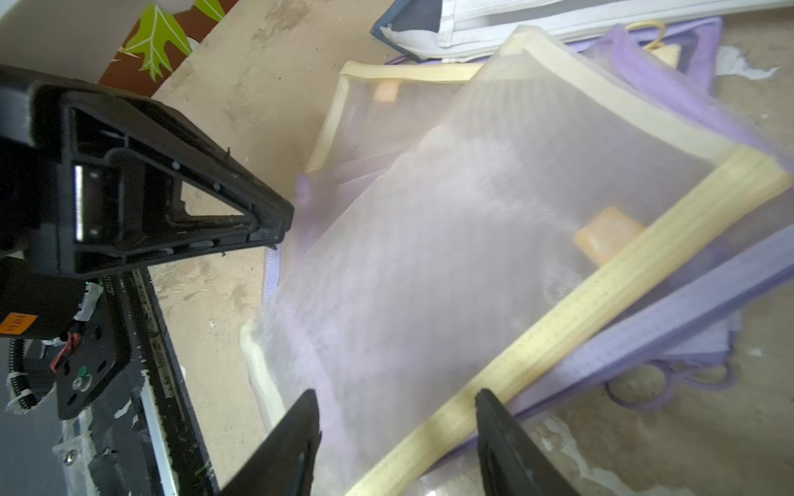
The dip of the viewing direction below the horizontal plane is 61°.
